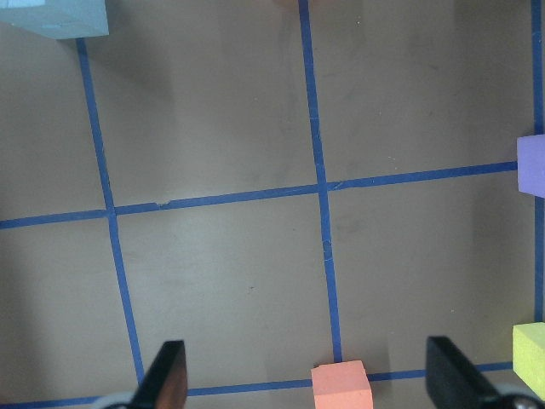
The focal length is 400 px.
What translation, sideways and vertical only, points the jaws at the grid?
Answer:
The lateral and vertical move bringing the gripper in line with the grid is 4.1cm right and 4.6cm up.
Report the depth value at the grid.
Answer:
The grid has a depth from the camera of 44.3cm.
